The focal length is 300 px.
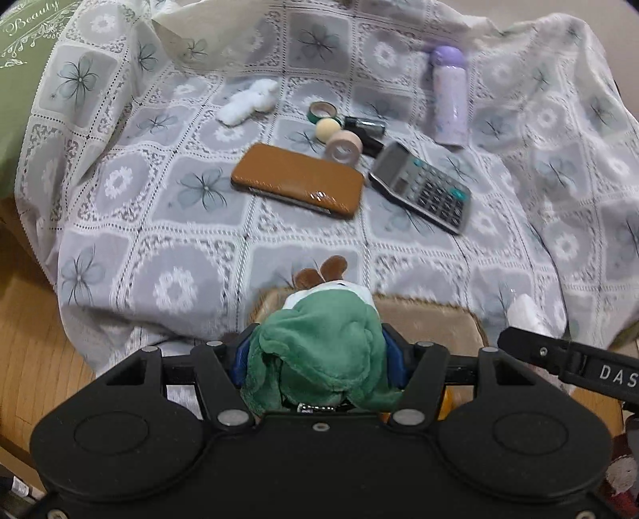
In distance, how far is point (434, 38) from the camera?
1.302 feet

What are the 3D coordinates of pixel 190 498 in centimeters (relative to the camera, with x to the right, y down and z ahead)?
(-2.3, 4.1, 3.5)

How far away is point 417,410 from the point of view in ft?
0.199

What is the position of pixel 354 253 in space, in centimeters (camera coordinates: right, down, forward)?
(3.2, -0.8, 29.7)

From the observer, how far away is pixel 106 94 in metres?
0.282

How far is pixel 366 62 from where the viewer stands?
0.419 metres

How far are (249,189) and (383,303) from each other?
0.190 metres

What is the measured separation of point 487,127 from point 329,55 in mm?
334

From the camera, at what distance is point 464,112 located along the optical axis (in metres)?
0.440

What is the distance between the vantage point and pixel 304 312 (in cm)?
12.4

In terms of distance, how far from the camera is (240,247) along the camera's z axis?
28.3 cm

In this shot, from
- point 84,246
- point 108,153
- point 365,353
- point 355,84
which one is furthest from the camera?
point 355,84

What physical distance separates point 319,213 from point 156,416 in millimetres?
292

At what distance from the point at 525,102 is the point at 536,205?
9.01 inches

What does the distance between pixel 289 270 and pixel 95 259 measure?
21.4 centimetres

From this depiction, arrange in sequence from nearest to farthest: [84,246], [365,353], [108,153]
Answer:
[365,353] → [84,246] → [108,153]

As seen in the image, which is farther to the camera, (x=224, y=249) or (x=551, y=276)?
(x=551, y=276)

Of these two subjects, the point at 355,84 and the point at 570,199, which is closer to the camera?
the point at 570,199

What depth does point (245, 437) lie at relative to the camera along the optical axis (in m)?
0.053

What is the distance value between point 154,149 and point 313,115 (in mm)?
251

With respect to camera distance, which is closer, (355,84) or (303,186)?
(303,186)

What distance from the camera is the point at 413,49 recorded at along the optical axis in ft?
1.376

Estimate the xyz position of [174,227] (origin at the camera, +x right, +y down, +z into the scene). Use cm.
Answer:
(-15.4, -3.5, 28.2)
